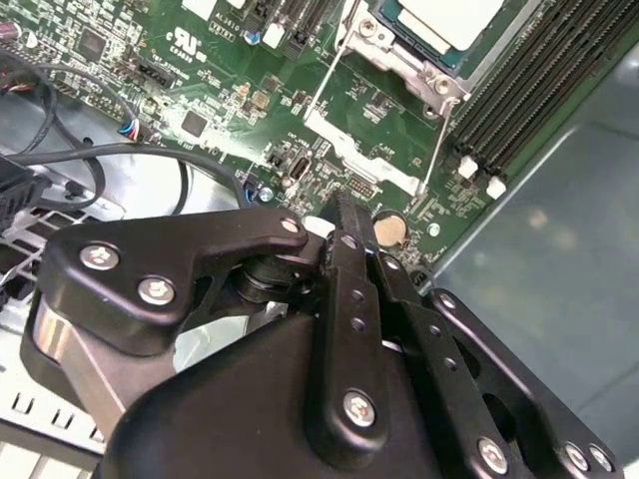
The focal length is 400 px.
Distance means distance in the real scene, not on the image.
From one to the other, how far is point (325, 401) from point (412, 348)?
1.36 inches

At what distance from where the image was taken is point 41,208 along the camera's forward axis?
0.714 ft

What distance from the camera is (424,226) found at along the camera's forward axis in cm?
23.7

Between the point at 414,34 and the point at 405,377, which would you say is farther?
the point at 414,34

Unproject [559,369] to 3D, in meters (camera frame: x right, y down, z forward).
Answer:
(0.089, 0.049, 0.144)

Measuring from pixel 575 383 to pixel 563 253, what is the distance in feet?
0.190

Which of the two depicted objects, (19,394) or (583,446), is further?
(19,394)

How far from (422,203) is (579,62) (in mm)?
103

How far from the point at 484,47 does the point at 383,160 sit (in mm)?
73

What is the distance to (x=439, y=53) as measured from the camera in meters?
0.189

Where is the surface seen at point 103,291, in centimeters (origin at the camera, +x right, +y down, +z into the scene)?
(-3.5, 0.9, 6.3)

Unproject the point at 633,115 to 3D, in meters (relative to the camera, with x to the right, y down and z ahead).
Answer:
(0.142, -0.055, 0.175)

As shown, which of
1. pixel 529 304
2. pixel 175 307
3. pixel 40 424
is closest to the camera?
pixel 175 307

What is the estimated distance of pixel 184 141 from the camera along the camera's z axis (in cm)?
21.3

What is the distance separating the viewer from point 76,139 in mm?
207

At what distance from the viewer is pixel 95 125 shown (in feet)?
0.722

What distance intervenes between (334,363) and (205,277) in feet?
0.140

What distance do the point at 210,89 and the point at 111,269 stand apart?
6.19 inches

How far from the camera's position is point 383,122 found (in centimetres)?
20.9

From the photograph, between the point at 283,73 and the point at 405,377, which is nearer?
the point at 405,377

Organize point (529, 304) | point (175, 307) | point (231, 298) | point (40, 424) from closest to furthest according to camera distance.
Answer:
point (175, 307) → point (231, 298) → point (529, 304) → point (40, 424)

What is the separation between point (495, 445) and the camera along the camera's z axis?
69 millimetres

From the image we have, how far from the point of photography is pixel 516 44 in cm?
19.2
